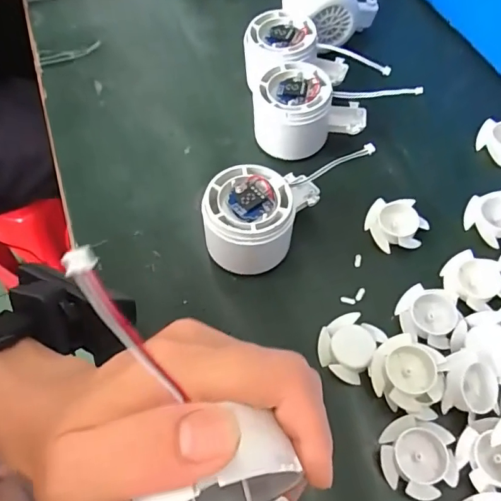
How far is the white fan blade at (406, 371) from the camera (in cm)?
27.3
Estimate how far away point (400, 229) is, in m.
0.329
